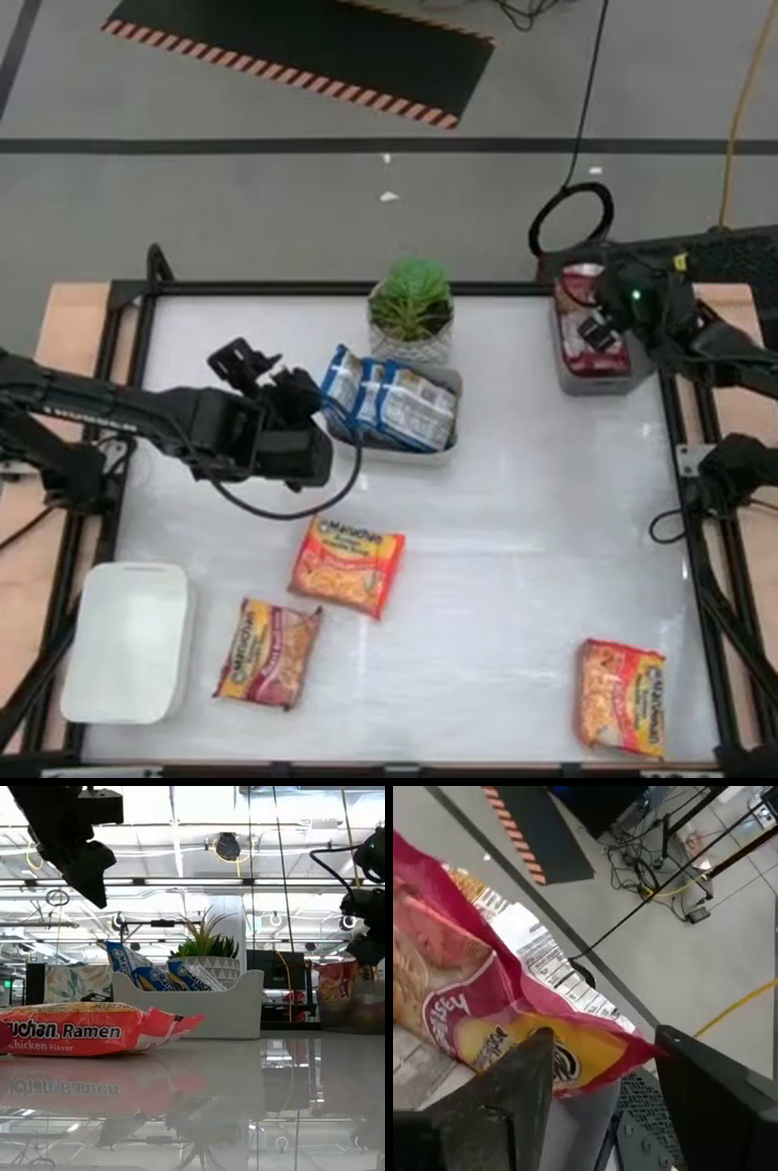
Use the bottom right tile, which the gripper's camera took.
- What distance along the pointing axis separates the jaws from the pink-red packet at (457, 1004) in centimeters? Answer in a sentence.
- The pink-red packet at (457, 1004) is 2.7 cm ahead.
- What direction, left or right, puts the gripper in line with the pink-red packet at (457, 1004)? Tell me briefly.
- From what I can see, left.
